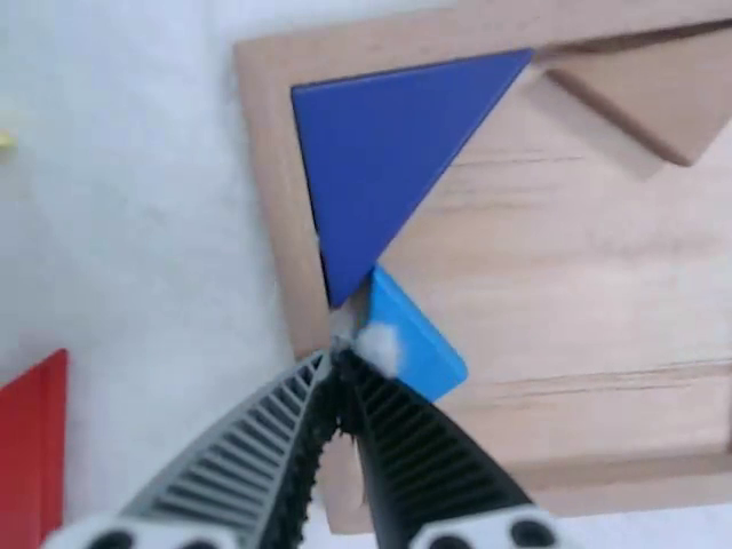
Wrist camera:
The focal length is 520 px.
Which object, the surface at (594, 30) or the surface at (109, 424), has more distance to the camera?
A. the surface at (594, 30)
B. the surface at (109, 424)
B
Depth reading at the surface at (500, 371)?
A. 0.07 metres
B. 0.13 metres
B
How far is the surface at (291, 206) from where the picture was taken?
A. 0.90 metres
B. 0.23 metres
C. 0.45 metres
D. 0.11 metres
D
